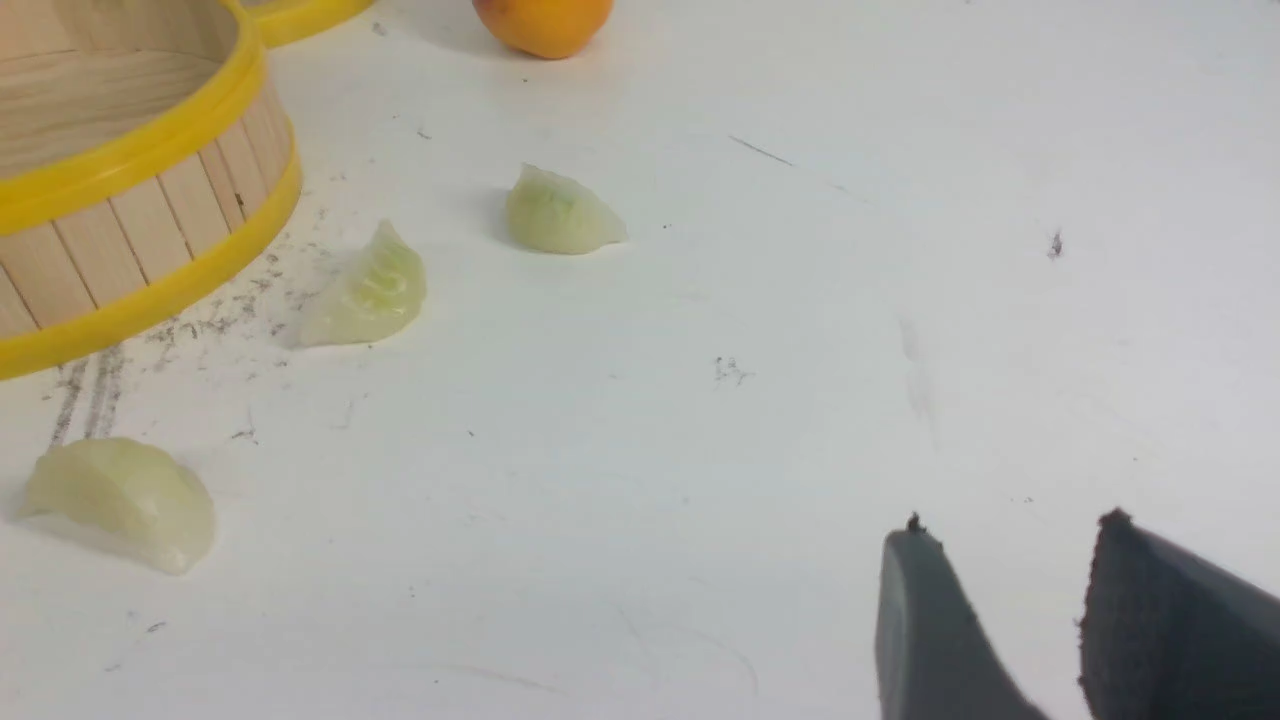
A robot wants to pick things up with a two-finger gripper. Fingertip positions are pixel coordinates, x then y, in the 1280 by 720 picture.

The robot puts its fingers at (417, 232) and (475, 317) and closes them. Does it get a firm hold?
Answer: No

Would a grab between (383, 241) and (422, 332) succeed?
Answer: Yes

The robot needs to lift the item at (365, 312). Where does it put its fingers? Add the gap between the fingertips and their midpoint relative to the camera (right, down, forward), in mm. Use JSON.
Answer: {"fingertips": [[330, 275], [427, 328]], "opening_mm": 54, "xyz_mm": [-105, -28, 339]}

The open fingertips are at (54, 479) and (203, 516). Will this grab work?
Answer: No

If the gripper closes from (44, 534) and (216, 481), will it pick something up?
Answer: No

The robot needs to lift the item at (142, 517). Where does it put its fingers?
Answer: [[69, 563], [189, 442]]

